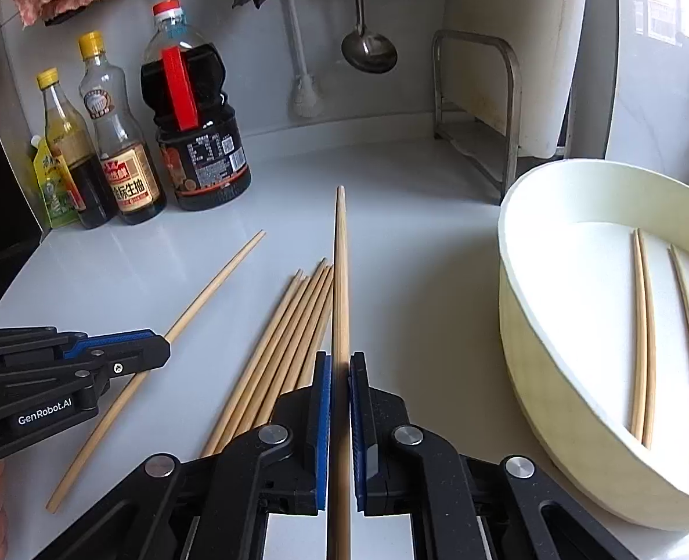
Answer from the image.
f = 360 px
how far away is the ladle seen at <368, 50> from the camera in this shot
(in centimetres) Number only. 36.9
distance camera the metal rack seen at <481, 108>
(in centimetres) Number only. 34.7
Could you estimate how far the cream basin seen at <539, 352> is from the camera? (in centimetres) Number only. 12.4
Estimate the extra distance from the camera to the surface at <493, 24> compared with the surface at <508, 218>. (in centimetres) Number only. 9.1
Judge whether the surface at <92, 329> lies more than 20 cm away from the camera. Yes
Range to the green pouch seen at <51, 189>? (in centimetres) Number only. 44.1
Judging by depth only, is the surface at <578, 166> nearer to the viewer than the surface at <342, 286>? No
